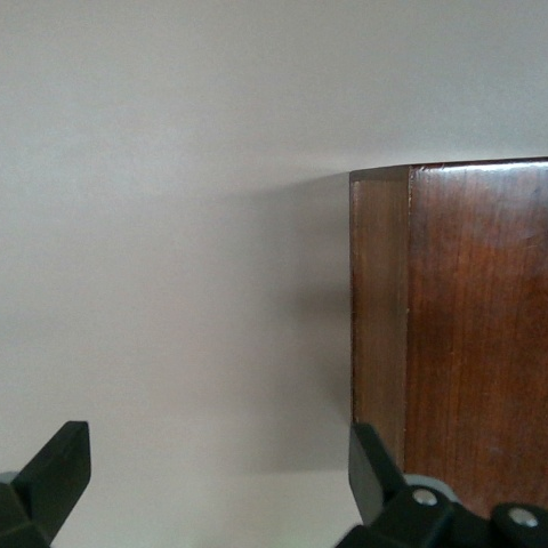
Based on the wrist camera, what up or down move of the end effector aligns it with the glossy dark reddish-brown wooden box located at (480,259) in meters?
Up: 0.061 meters

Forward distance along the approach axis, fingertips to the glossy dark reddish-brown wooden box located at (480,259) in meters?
About 0.187 meters

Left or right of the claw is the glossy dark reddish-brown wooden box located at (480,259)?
Right

